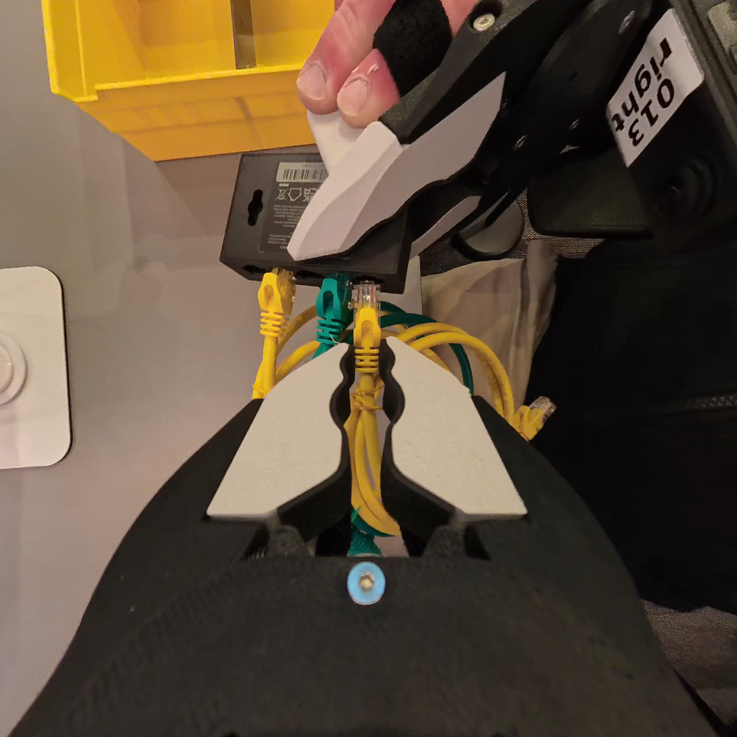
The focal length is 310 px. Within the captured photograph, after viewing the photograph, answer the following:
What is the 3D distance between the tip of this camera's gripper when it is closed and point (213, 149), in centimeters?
35.2

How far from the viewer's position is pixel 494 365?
0.186 meters

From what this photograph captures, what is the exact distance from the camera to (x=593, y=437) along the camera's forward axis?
269mm

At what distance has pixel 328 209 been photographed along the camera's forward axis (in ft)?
0.369

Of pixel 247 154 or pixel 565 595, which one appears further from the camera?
pixel 247 154

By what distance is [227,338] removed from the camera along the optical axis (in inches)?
13.88

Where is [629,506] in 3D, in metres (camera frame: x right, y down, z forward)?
(0.213, 0.112, 0.252)

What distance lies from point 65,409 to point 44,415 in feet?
0.083

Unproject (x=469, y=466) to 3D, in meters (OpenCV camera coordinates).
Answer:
(0.024, 0.023, 0.072)

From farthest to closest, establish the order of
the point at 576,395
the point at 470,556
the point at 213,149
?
the point at 213,149 → the point at 576,395 → the point at 470,556

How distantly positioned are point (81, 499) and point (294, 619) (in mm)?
456

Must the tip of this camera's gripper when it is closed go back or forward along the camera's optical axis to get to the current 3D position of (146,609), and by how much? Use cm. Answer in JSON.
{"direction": "back", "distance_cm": 9.4}

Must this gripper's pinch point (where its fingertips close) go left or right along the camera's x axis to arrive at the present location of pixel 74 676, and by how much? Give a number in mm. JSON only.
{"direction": "left", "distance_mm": 41}

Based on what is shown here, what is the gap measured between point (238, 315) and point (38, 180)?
0.281 m

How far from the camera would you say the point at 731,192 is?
100 mm

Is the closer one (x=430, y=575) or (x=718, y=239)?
(x=430, y=575)

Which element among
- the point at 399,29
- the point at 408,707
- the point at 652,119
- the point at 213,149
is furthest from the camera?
the point at 213,149

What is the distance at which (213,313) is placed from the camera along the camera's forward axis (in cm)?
35.3

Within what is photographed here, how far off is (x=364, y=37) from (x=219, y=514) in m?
0.152

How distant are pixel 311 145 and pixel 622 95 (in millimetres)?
313

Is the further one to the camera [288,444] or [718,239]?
[718,239]

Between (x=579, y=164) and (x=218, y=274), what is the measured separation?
377 millimetres

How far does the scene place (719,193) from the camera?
10.3 cm

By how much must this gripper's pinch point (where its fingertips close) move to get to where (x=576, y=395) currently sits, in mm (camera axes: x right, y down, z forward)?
(191, 35, 141)

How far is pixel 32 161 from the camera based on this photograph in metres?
0.358

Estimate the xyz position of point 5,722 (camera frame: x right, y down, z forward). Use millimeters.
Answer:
(-414, 403, 353)

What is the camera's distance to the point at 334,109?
4.71 inches
